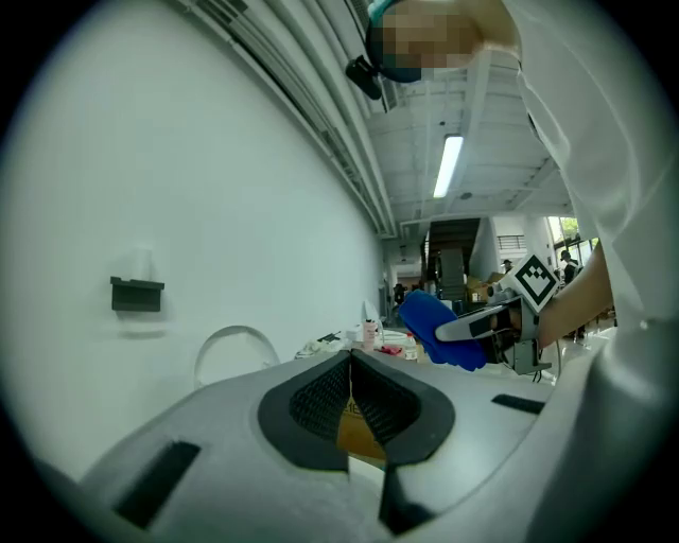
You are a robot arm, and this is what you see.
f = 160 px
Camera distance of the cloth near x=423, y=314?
0.23 meters
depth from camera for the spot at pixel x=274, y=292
0.86 meters
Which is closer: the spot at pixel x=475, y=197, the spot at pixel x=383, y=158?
the spot at pixel x=383, y=158
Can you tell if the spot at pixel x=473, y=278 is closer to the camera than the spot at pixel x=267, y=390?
no
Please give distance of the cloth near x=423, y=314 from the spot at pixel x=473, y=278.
3.98 meters
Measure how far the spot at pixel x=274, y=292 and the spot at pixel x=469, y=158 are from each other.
2.83 meters
